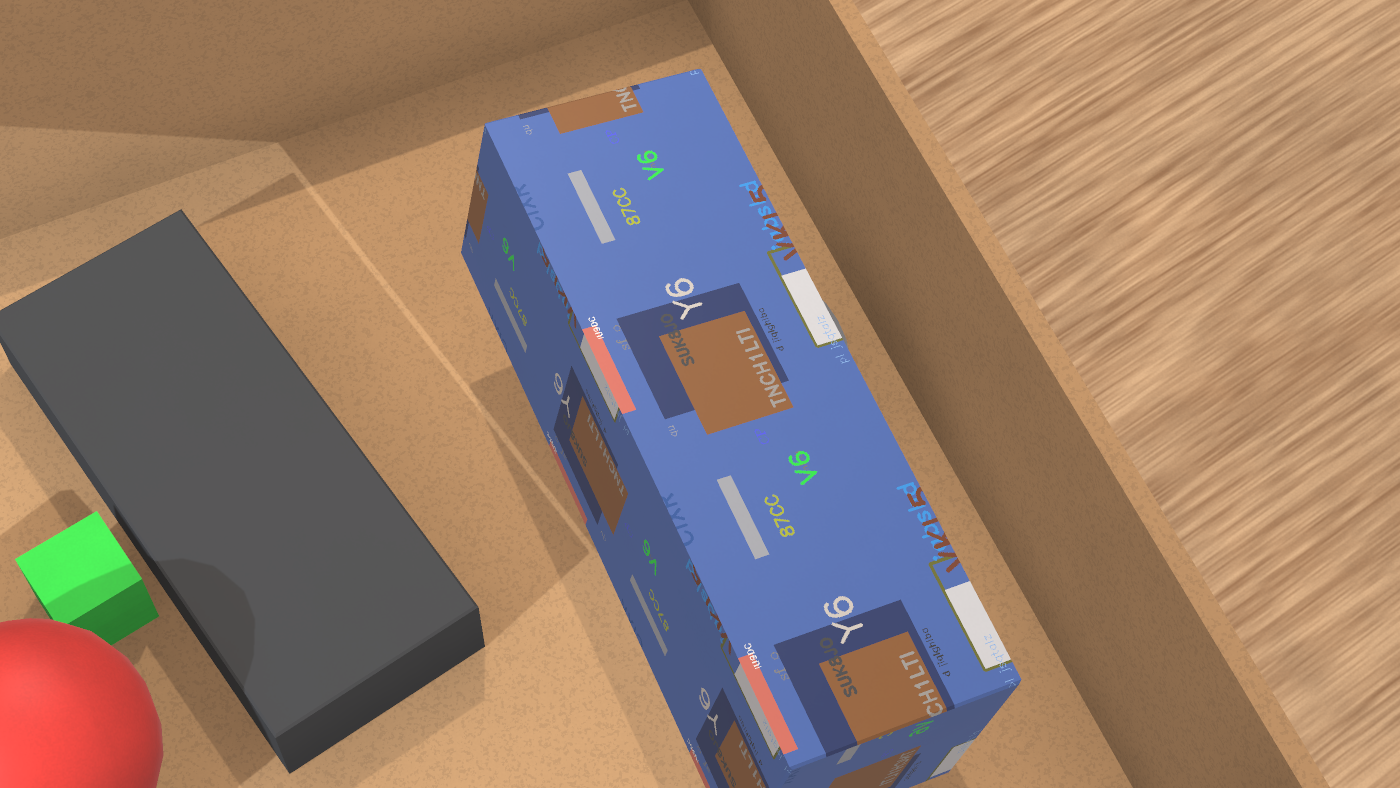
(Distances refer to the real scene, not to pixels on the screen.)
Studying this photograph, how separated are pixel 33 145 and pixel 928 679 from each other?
1.167 feet

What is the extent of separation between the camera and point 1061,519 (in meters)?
0.69

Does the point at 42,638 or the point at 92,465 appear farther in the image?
the point at 92,465

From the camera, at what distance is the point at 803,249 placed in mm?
812

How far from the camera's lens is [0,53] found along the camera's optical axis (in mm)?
733

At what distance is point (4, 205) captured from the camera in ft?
2.61

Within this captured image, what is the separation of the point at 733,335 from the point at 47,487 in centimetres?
24.6

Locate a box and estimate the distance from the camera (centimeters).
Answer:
(726,449), 65.0 centimeters

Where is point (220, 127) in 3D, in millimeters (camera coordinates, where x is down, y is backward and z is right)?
(-92, -809, -166)

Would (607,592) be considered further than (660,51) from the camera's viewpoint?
No

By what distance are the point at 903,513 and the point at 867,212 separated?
0.14 metres

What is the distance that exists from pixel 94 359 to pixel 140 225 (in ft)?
0.26

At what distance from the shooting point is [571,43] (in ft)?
2.80

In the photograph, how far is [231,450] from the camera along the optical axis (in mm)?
734

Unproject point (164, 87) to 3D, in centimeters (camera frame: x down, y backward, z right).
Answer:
(-10.2, -77.9, -17.8)

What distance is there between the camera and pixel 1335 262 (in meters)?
0.82

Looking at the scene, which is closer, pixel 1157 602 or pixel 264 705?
pixel 1157 602

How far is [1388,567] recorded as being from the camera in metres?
0.76
